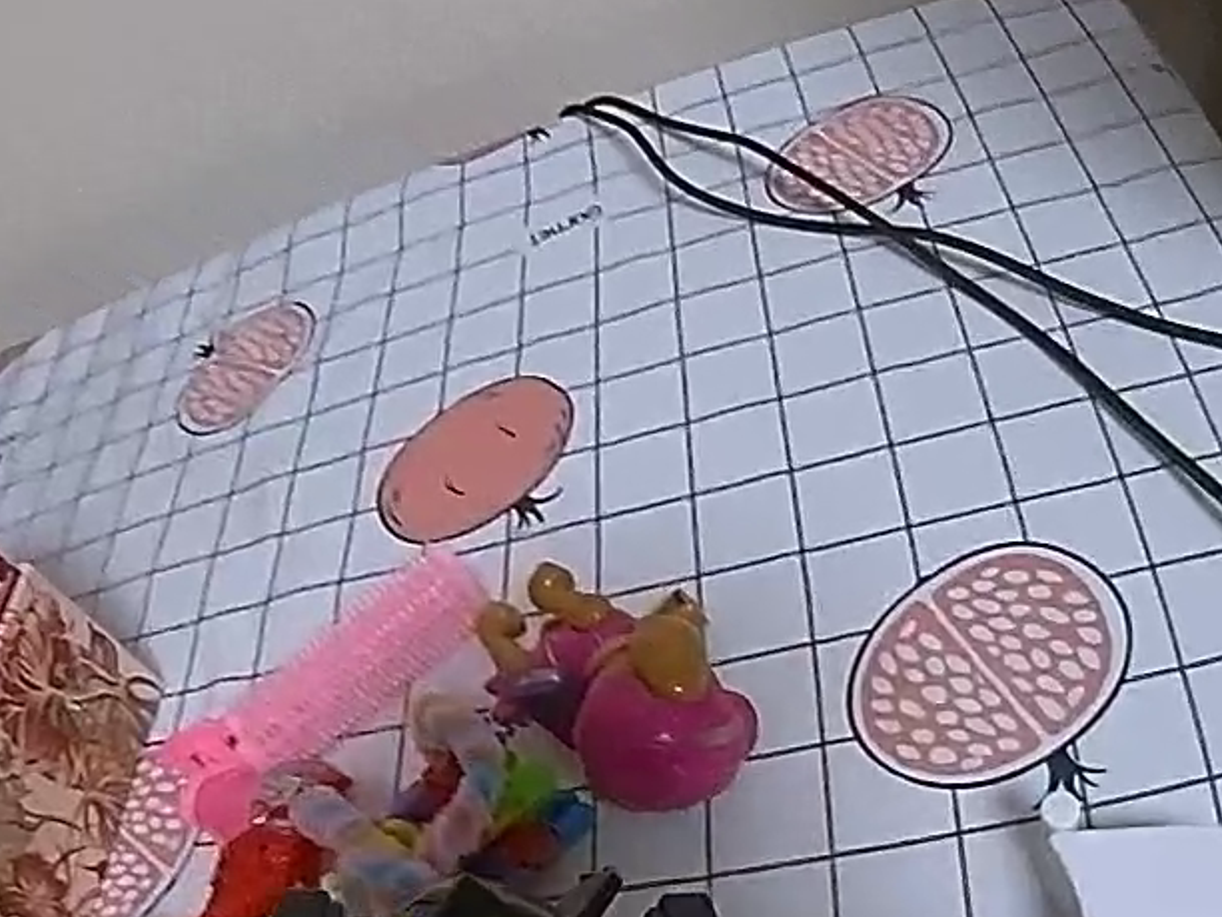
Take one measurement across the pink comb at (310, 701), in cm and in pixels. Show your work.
Real span ≈ 10.5 cm
Endpoints: (175, 807), (475, 575)
Span in the image = √((475 - 175)² + (807 - 575)²) = 379 px
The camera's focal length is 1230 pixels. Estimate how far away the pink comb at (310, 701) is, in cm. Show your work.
Distance from the camera = focal length × real span / span in the image = 1230 × 10.5 / 379 = 34.1 cm
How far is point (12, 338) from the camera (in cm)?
66.3
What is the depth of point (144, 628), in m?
0.425
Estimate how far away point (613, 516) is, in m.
0.354
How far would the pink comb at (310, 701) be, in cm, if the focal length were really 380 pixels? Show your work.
Distance from the camera = focal length × real span / span in the image = 380 × 10.5 / 379 = 10.5 cm
